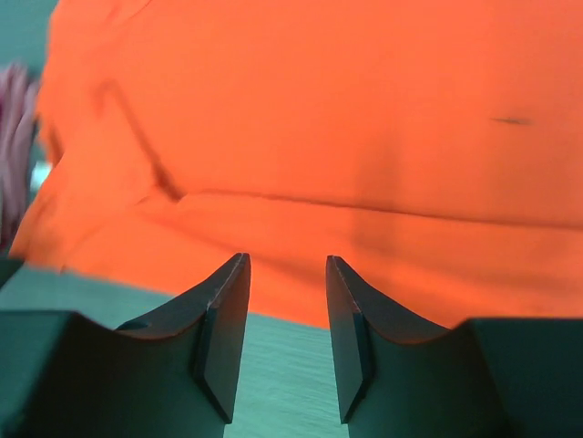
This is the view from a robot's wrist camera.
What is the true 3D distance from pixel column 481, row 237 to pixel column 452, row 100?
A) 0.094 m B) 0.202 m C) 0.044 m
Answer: A
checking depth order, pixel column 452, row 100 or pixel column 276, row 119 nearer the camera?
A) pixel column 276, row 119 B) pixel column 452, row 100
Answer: B
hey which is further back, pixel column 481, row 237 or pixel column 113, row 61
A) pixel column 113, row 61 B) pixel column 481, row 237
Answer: A
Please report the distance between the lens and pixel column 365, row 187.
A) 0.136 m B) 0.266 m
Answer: B
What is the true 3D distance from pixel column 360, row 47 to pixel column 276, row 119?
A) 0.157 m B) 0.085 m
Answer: B
